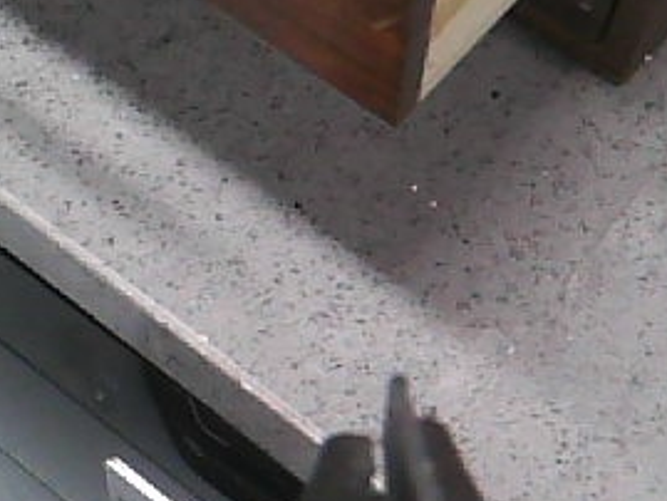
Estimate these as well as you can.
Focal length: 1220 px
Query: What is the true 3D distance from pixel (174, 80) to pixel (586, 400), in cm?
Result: 17.7 centimeters
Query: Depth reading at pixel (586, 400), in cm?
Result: 37.2 centimeters
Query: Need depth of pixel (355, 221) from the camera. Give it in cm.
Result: 39.9 centimeters
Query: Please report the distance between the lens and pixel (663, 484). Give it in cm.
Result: 36.0 centimeters
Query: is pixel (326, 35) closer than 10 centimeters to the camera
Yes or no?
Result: no
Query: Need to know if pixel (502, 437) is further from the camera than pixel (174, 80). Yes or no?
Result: no
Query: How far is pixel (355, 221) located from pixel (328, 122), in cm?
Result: 4.0 centimeters
